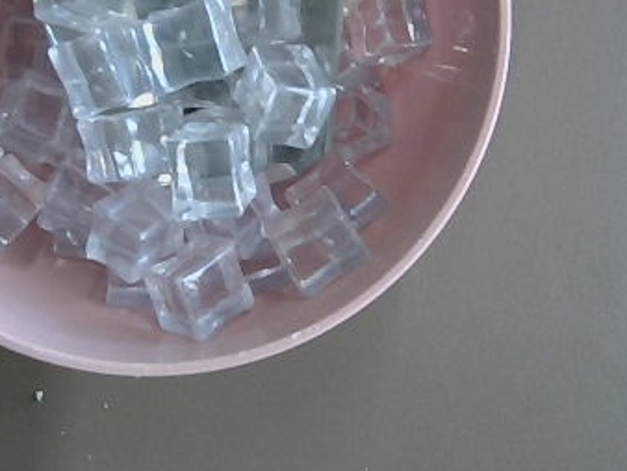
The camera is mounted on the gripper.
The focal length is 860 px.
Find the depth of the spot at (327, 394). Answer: 33.9 cm
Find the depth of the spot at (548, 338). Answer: 35.1 cm
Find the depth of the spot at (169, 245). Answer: 25.2 cm
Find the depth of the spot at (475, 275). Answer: 34.6 cm
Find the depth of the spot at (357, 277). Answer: 25.5 cm
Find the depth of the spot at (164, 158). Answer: 24.2 cm
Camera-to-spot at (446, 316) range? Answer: 34.5 cm
